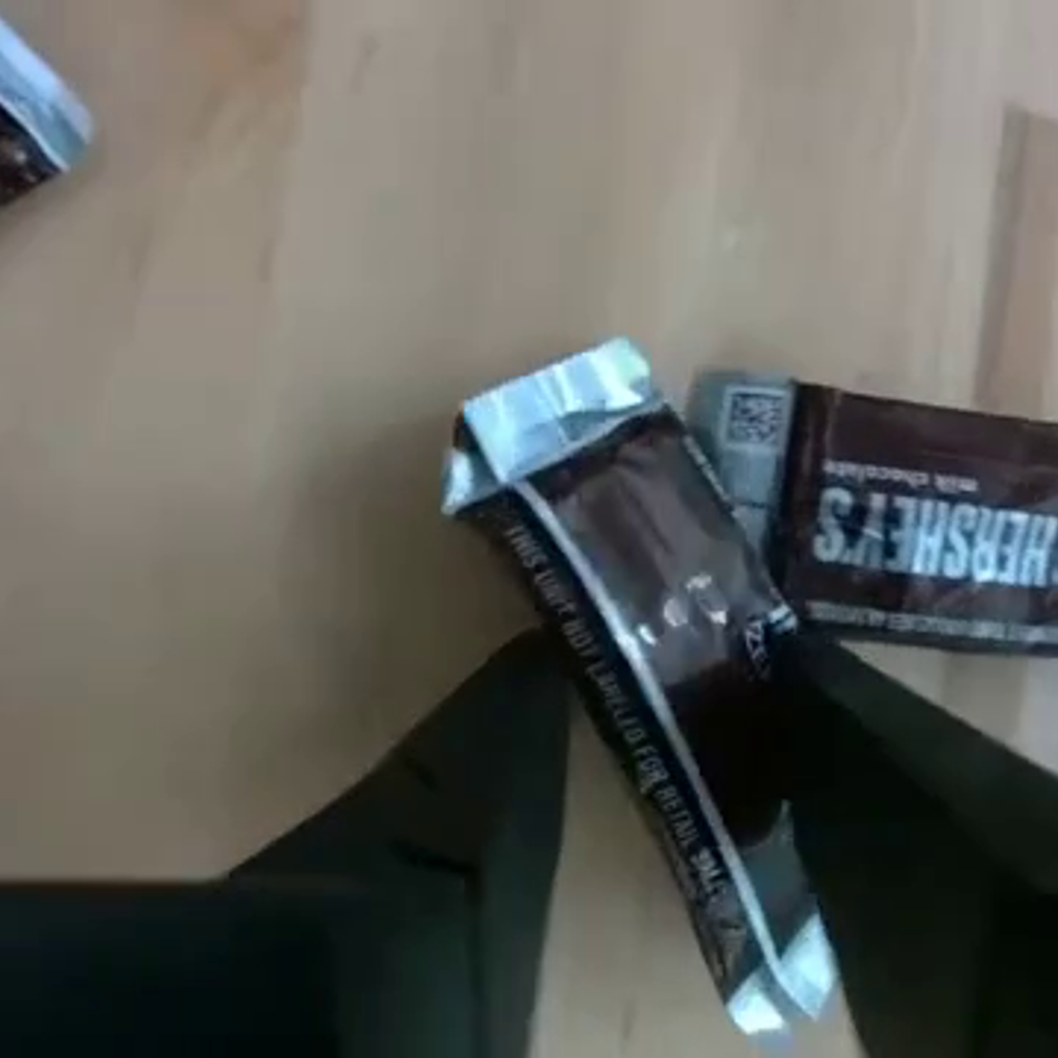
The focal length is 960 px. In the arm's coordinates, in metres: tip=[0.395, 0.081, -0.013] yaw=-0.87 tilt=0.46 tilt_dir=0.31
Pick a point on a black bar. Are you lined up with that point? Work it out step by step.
Black bar: at (636, 636)
Spot straight below the gripper: (693, 687)
Offset right in the picture ≈ -0.012 m
Offset up in the picture ≈ 0.007 m
Picture right, in the arm's axes = (cos(yaw), sin(yaw)) = (cos(-0.87), sin(-0.87)) = (0.645, -0.764)
Picture up, in the arm's axes = (-sin(yaw), cos(yaw)) = (0.764, 0.645)
Move = offset right × picture right + offset up × picture up = -0.012 × (0.645, -0.764) + 0.007 × (0.764, 0.645) = (-0.002, 0.014) m
Target = tip + move = (0.395, 0.081) + (-0.002, 0.014) = (0.393, 0.095) m
Length of the move = √((-0.002)² + 0.014²) = 0.014 m
Lined up (within 0.02 m)? 0.014 < 0.02, so yes
